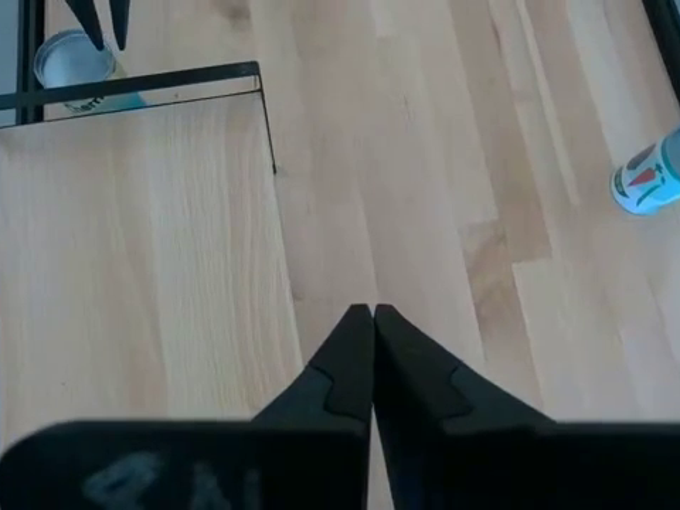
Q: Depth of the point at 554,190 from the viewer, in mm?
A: 504 mm
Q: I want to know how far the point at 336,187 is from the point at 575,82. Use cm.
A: 31.1 cm
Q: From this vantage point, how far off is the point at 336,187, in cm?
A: 49.1 cm
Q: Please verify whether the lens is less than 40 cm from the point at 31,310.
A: Yes
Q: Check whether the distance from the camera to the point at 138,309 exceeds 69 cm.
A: No
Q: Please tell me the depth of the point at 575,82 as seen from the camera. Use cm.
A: 53.8 cm
